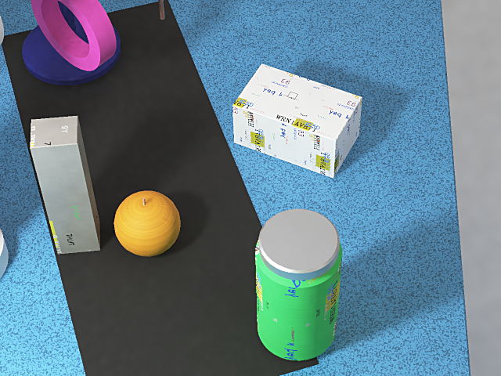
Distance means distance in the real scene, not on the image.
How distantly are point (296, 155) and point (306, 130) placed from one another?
1.92 inches

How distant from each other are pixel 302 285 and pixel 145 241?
21.9cm

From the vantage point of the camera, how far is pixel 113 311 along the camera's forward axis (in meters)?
1.138

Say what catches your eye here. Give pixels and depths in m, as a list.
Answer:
- jar (297, 283): 0.990 m

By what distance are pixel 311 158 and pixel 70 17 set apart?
0.354 meters

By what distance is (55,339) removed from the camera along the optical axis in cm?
111.8

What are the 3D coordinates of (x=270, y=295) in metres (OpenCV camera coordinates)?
(0.019, 0.101, 1.018)

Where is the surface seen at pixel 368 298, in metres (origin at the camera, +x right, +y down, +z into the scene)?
(0.124, 0.116, 1.143)

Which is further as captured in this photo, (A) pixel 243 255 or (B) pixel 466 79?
(B) pixel 466 79

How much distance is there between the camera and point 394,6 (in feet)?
4.714

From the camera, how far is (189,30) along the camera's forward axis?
1.415m

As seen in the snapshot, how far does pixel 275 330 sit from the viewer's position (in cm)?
105.8

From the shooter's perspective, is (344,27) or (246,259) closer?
(246,259)

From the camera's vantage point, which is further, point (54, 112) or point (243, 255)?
point (54, 112)

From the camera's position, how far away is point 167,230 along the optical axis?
114.4 centimetres

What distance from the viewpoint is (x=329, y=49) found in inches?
54.59

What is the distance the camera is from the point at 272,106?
1.235 m

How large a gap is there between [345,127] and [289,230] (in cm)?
24.8
